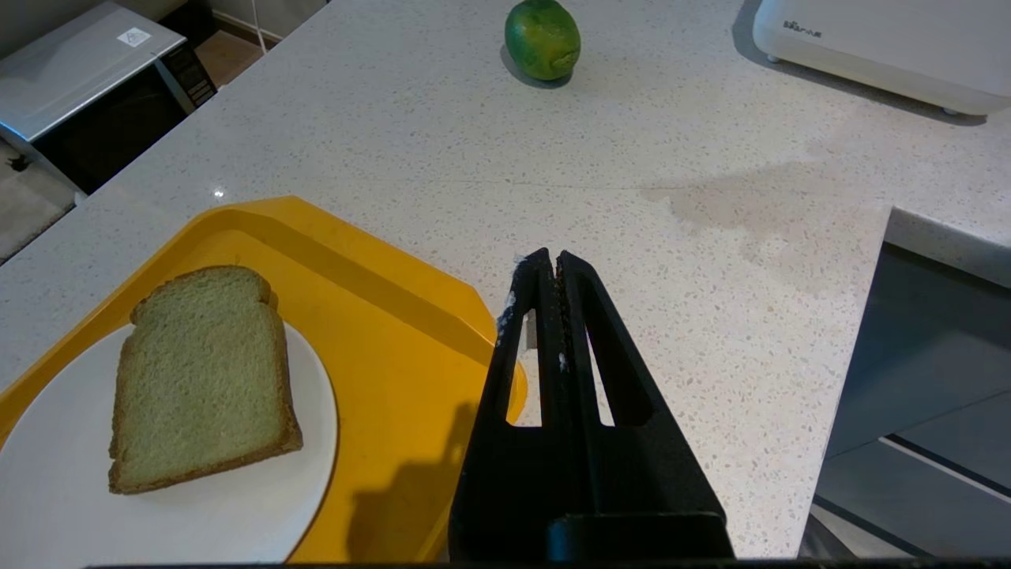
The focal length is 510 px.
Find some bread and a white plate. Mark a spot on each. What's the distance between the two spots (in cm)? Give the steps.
Bread: at (201, 375), depth ≈ 32.8 cm
White plate: at (47, 491), depth ≈ 30.6 cm
Difference across the image ≈ 10.6 cm
Depth difference = 32.8 - 30.6 = 2.2 cm
Distance = √(difference across the image² + depth difference²) = √(10.6² + 2.2²) = 10.8 cm
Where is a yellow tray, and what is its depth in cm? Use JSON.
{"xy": [379, 316], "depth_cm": 37.7}
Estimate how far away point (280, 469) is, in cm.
31.6
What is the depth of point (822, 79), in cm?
50.2
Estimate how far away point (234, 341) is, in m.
0.334
